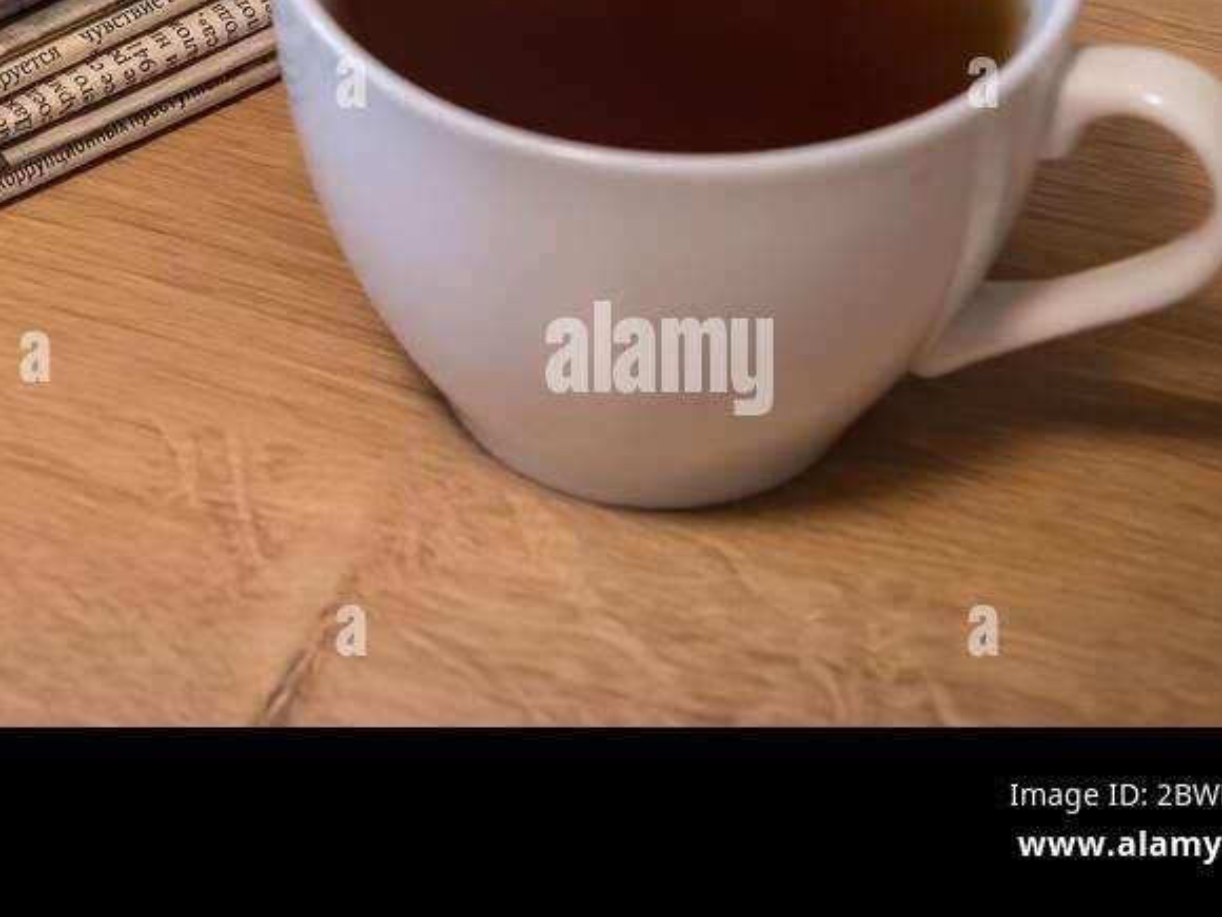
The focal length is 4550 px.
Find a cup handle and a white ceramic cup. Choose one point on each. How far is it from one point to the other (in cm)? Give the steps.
Cup handle: at (1145, 268), depth ≈ 52.7 cm
White ceramic cup: at (711, 239), depth ≈ 49.4 cm
Difference in the image plane ≈ 5.6 cm
Depth difference = 52.7 − 49.4 = 3.3 cm
Straight-line distance = √(difference in the image plane² + depth difference²) = √(5.6² + 3.3²) = 6.5 cm
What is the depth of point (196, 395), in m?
0.556
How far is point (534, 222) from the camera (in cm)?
50.0
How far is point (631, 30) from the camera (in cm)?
54.1
